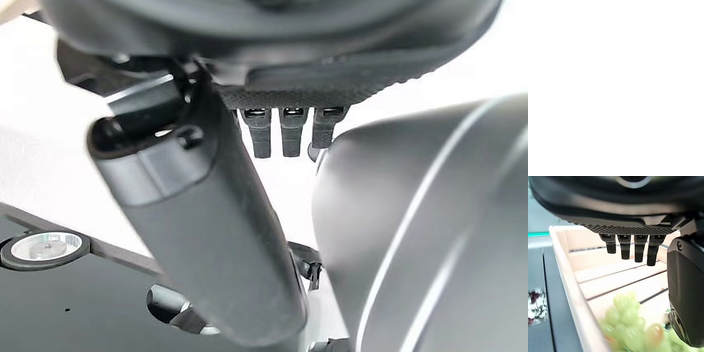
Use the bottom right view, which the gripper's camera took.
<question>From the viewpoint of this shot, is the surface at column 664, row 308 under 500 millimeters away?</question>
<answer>Yes.</answer>
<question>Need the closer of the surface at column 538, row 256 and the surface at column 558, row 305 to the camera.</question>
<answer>The surface at column 558, row 305.</answer>
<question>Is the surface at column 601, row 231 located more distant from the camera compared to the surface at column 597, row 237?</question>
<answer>No.</answer>
